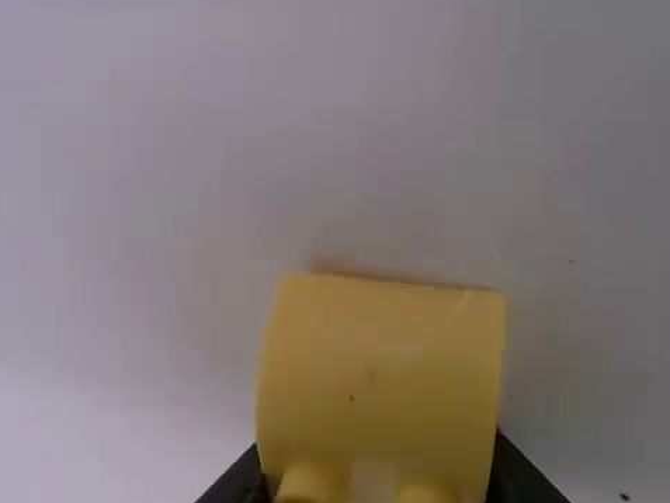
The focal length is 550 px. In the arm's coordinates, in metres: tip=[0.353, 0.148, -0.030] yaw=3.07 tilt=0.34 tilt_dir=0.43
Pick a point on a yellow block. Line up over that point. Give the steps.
Yellow block: pixel (381, 363)
Spot straight below the gripper: (383, 468)
Gap right in the picture: about 0.001 m
Gap up in the picture: about 0.030 m
Picture right, in the arm's axes = (cos(yaw), sin(yaw)) = (cos(3.07), sin(3.07)) = (-0.997, 0.072)
Picture up, in the arm's axes = (-sin(yaw), cos(yaw)) = (-0.072, -0.997)
Move = gap right * picture right + gap up * picture up = 0.001 * (-0.997, 0.072) + 0.030 * (-0.072, -0.997) = (-0.003, -0.030) m
New position = tip + move = (0.353, 0.148) + (-0.003, -0.030) = (0.350, 0.118) m
Distance to move = sqrt((-0.003)^2 + (-0.030)^2) = 0.030 m
Lined up before the move (within 0.02 m)? 0.030 >= 0.02, so no
